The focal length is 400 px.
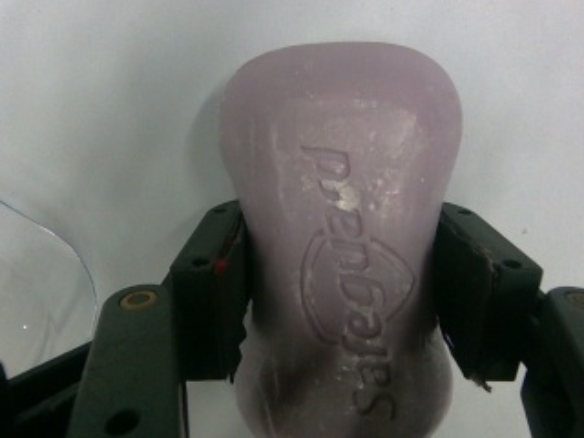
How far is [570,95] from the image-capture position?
0.332 feet

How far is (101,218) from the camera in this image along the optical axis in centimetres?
10.9

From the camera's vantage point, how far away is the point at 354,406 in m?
0.08

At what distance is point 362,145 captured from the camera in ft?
0.24

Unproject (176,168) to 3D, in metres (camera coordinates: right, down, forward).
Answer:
(-0.031, -0.013, 0.106)

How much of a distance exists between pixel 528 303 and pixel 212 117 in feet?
0.27

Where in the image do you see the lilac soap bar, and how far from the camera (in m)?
(344, 208), 0.075 m

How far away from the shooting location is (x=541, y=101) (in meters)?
0.10

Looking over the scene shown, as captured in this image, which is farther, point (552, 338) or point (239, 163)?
point (239, 163)

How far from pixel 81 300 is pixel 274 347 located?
2.51 inches

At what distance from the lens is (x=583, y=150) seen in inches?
4.09

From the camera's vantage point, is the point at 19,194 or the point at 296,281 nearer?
the point at 296,281

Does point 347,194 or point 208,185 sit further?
point 208,185

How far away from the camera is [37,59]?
10.1cm

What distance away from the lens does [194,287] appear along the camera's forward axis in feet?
0.23

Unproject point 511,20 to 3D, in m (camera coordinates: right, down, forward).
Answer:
(0.056, -0.050, 0.098)
